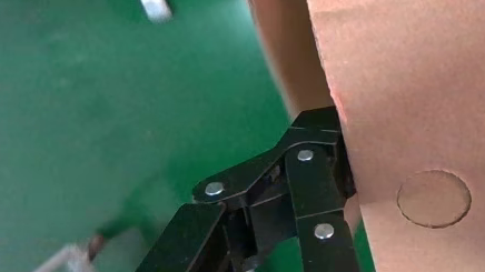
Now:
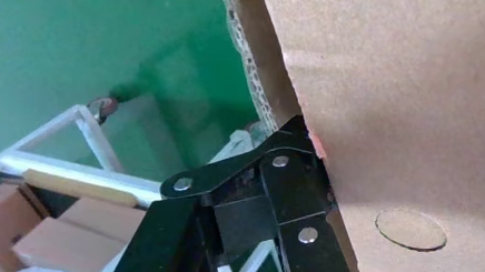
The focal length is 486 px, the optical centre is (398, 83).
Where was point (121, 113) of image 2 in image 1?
[109, 249]
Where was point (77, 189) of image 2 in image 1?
out of view
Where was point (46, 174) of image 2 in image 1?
out of view
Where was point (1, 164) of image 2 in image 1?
out of view
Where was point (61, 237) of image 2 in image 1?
out of view
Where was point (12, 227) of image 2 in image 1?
out of view
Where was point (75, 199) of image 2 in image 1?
out of view
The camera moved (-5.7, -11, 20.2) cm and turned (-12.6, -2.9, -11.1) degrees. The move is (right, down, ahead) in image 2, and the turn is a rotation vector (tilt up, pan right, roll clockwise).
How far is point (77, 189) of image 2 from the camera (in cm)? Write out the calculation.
Same point in image 1: out of view, so can't triangulate
Estimated depth ≈ 127.2 cm
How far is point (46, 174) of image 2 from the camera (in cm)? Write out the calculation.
Same point in image 1: out of view, so can't triangulate
Estimated depth ≈ 131.6 cm
